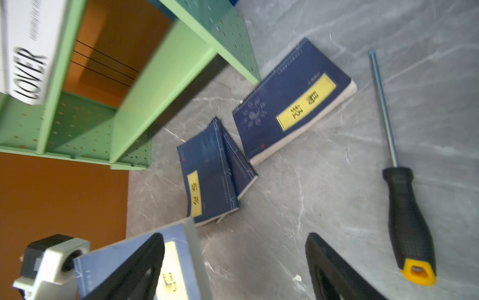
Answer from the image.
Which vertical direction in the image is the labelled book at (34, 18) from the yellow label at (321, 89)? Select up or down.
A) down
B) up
B) up
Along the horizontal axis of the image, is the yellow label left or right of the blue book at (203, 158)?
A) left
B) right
B) right
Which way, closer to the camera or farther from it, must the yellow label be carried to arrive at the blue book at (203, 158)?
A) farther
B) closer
A) farther
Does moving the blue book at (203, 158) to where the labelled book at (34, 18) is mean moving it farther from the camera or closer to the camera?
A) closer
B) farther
A) closer
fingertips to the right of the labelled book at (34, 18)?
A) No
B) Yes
B) Yes
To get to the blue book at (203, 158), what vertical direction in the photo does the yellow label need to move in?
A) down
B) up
A) down
